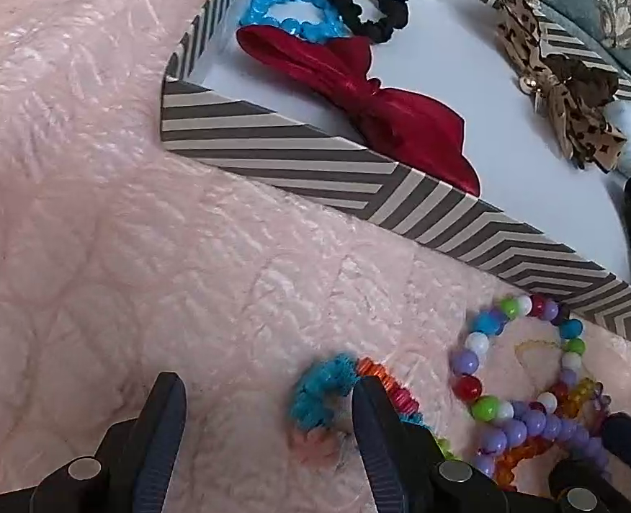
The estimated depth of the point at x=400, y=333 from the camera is 5.9 in.
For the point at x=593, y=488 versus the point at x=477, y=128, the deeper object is the point at x=477, y=128.
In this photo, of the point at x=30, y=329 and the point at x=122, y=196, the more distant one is the point at x=122, y=196.
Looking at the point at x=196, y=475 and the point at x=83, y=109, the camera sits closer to the point at x=196, y=475.
